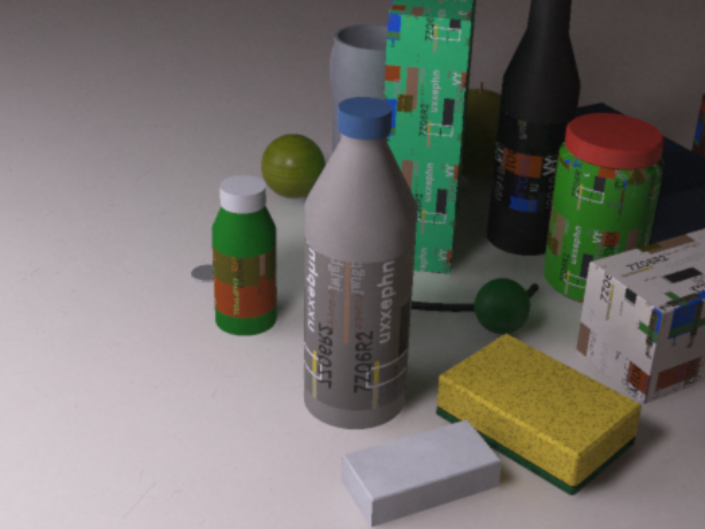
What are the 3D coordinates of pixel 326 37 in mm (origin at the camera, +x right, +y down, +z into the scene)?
(-31, -273, 1300)

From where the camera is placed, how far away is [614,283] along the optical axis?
2.290ft

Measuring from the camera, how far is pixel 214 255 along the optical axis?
2.421ft

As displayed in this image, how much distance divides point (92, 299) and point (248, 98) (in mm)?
393

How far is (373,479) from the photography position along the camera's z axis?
0.60 metres

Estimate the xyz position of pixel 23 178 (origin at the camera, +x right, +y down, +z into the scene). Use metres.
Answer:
(-0.282, -0.074, 0.954)

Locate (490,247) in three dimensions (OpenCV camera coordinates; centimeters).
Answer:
(11.2, -1.4, 87.4)

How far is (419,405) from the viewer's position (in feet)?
2.28

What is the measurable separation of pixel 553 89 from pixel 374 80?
0.20 meters

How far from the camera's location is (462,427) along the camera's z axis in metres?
0.65

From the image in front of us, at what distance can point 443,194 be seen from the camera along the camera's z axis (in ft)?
2.63

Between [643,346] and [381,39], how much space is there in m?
0.43

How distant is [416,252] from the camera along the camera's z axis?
32.66 inches

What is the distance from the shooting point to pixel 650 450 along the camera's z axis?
661 millimetres

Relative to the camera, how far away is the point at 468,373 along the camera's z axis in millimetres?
674

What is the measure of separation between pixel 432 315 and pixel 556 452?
19.0 centimetres
